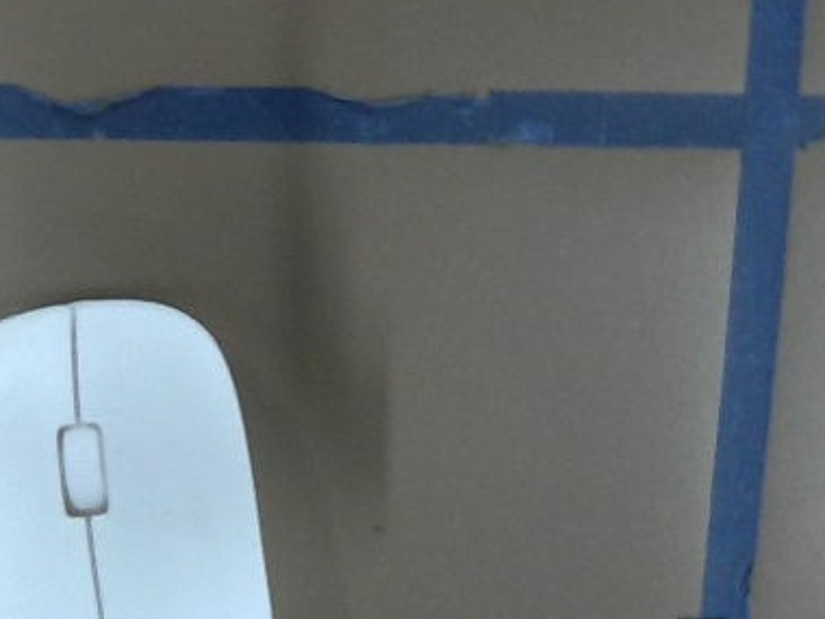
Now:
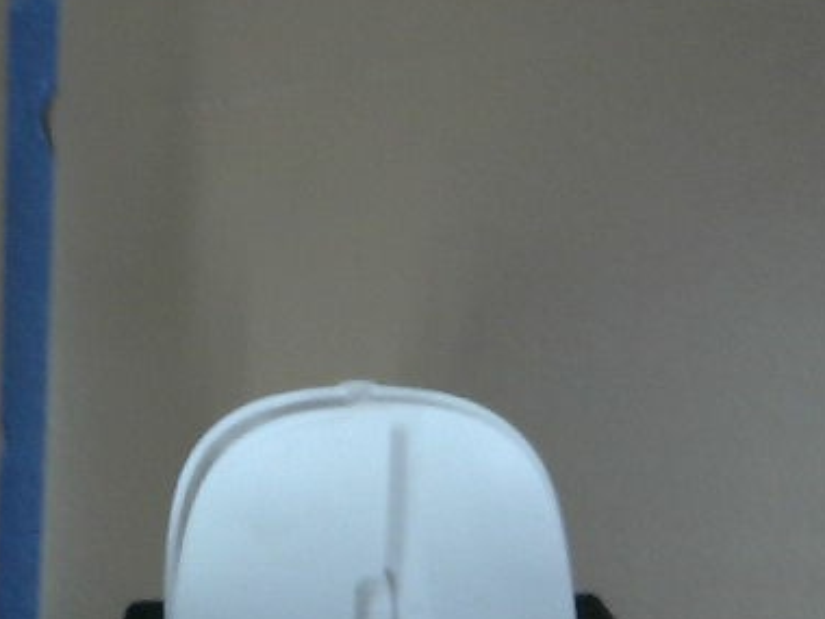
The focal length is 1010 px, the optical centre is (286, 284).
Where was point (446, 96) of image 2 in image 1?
out of view
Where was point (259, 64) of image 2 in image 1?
out of view
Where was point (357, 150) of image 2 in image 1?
out of view
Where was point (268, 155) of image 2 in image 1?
out of view
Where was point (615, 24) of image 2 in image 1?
out of view
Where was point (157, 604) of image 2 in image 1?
on the gripper
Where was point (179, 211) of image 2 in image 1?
out of view
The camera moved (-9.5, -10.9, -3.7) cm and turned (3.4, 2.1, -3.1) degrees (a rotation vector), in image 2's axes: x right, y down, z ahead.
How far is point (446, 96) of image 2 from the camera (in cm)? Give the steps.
Match in image 1: out of view, so can't triangulate
Depth by eye ≈ 20.7 cm
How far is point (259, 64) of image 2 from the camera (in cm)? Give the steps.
Match in image 1: out of view, so can't triangulate
Depth by eye ≈ 20.5 cm
